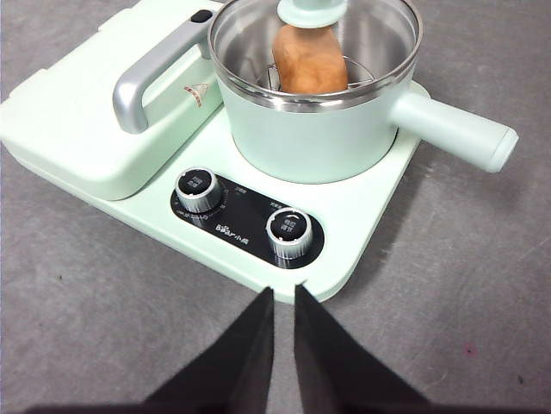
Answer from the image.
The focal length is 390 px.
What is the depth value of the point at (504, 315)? Around 30.7 centimeters.
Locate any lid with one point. (379, 35)
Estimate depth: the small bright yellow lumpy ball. I can't find the small bright yellow lumpy ball in this picture.
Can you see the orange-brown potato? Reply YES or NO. YES.
